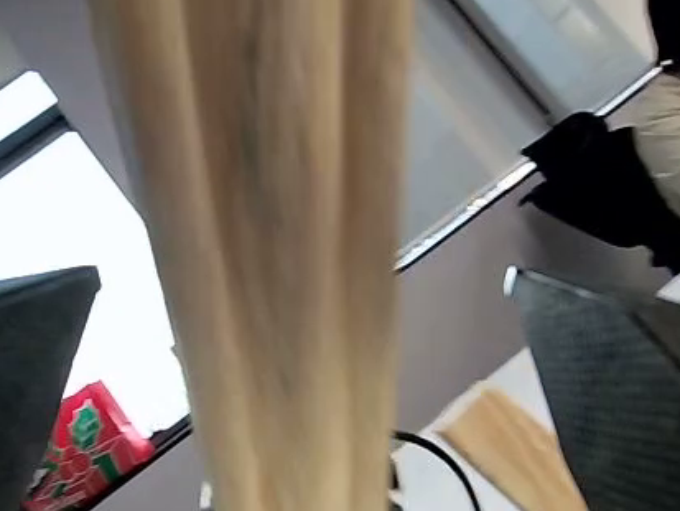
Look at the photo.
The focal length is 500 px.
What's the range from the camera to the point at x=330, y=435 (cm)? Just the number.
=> 8.4
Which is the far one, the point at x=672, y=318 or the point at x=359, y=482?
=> point at x=359, y=482
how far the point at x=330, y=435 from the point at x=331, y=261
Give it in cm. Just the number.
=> 3.6
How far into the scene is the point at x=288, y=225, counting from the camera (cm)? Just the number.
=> 6.0
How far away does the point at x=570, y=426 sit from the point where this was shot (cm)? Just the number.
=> 7.9
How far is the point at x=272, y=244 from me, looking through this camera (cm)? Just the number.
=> 6.1
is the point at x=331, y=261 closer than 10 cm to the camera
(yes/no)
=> yes
